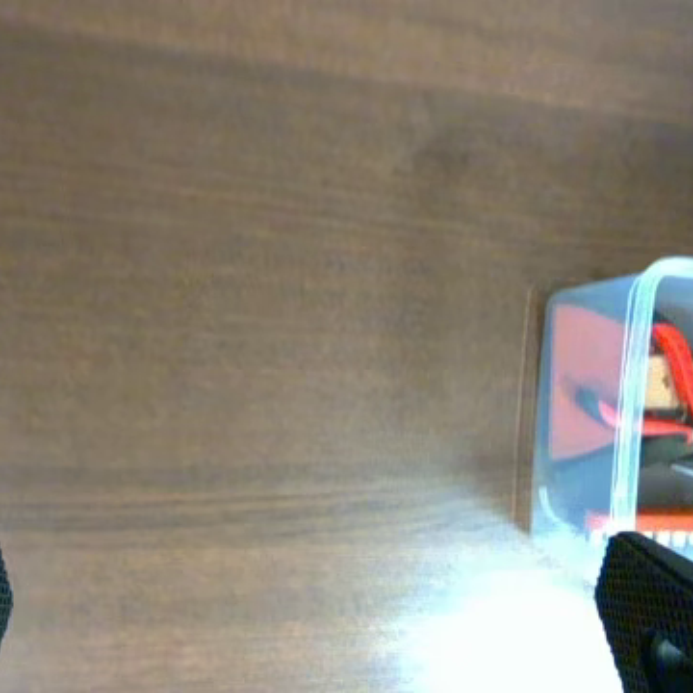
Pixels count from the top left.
**Depth reading at the container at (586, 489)? No need to be exact.**
Close to 35 cm.

**Whether the container is to the gripper's right. Write 1 for yes and 0 for no.**
1

